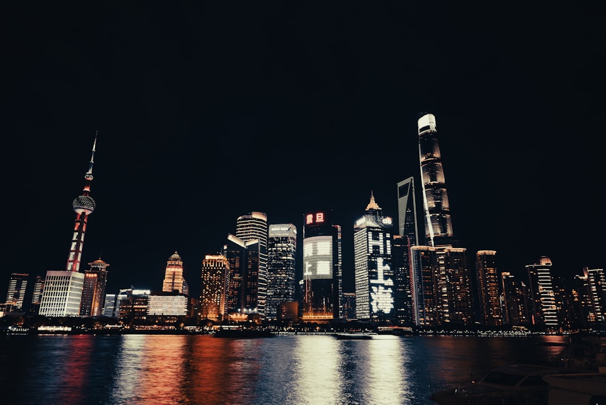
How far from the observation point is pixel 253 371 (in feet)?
201

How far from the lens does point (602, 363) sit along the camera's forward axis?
2803cm

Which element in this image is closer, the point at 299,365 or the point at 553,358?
the point at 553,358

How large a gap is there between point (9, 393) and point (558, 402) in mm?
50413

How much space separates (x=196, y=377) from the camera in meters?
52.8

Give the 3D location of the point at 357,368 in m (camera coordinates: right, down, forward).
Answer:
(9.33, 28.29, 66.19)

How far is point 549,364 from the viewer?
3581cm

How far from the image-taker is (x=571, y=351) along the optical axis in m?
52.2

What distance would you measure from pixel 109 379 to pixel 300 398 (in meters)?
28.5

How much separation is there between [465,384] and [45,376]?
178 ft

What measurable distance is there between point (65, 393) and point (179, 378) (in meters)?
14.0

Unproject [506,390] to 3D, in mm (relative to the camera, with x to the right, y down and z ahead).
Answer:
(13735, 12674, 26219)

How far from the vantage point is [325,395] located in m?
40.4

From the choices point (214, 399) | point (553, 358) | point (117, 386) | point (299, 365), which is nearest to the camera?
point (214, 399)

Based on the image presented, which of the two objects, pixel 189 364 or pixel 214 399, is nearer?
pixel 214 399

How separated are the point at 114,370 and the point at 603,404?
65869mm

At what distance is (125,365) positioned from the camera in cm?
6750

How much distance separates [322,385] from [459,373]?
24.5 m

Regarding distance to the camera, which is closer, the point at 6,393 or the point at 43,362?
the point at 6,393

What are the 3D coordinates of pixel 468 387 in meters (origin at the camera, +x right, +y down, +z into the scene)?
(12.13, 13.50, 28.48)

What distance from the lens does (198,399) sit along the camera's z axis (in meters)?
37.7

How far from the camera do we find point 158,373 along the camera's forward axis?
188 feet

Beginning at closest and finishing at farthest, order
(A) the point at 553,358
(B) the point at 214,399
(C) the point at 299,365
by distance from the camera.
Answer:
(B) the point at 214,399 → (A) the point at 553,358 → (C) the point at 299,365
